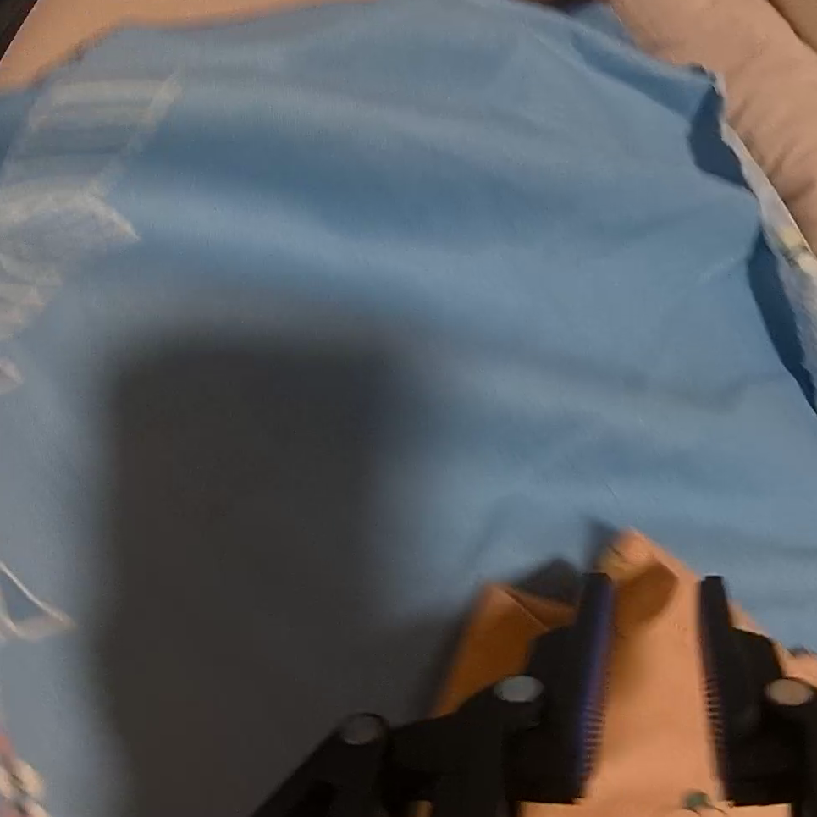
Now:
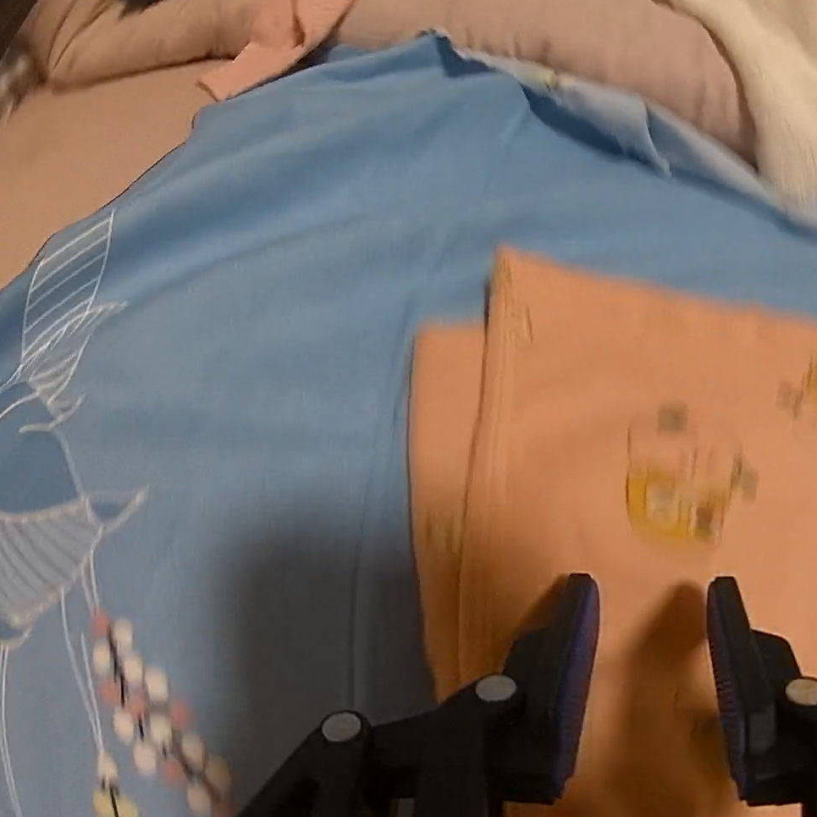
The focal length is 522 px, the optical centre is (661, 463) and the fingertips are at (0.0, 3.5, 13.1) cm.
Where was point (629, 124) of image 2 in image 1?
out of view
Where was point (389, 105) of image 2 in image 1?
[614, 154]
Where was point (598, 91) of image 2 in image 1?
out of view
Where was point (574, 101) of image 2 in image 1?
[799, 284]
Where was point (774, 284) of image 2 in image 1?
out of view
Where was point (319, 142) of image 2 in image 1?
[507, 168]
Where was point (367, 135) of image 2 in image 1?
[570, 196]
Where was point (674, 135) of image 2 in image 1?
out of view
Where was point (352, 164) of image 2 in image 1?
[533, 226]
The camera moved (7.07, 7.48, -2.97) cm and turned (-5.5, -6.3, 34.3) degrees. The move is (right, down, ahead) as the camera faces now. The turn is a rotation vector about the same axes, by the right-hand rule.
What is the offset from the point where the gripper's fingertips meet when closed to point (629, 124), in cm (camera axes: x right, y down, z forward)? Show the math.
In image 1: out of view, so can't triangulate
Depth ≈ 24.7 cm
Right of the camera ≈ -1.8 cm
Down from the camera ≈ -18.9 cm
Offset = (right, down, depth) − fingertips = (-1.8, -18.9, 24.7) − (0.0, 3.5, 13.1) = (-1.8, -22.4, 11.6) cm
Between the fingers? no
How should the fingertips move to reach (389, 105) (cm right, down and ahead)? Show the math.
In image 1: (614, 154)
Lens distortion: too large to triangulate
Depth ≈ 17.6 cm
Right of the camera ≈ -12.8 cm
Down from the camera ≈ -16.8 cm
Offset = (right, down, depth) − fingertips = (-12.8, -16.8, 17.6) − (0.0, 3.5, 13.1) = (-12.8, -20.3, 4.5) cm
Between the fingers? no
